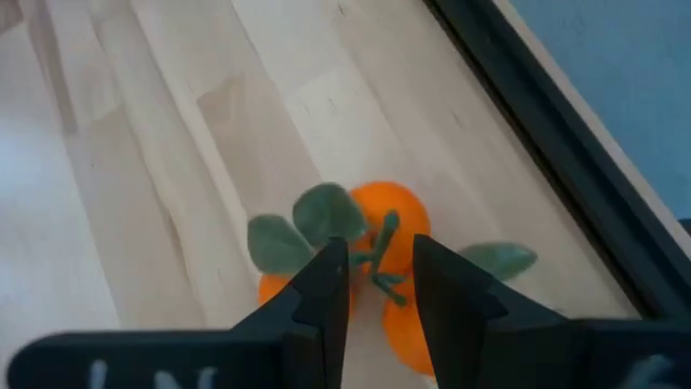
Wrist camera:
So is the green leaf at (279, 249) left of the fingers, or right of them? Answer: Left.
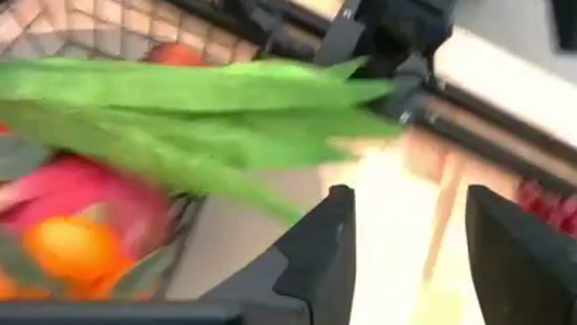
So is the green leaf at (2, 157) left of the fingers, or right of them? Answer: Left.
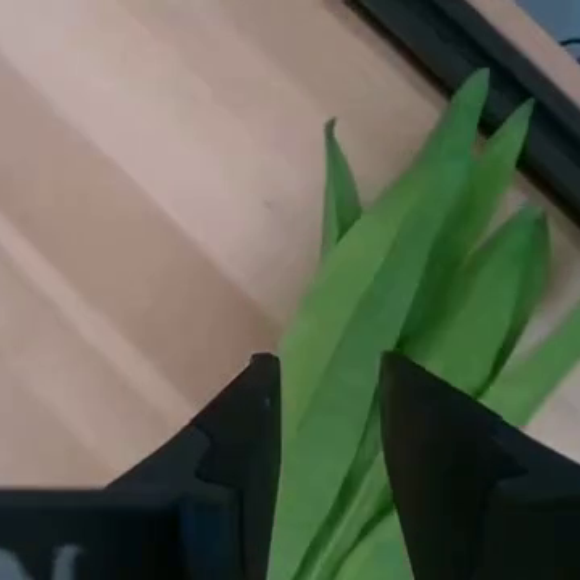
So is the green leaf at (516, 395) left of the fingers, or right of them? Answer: Right.
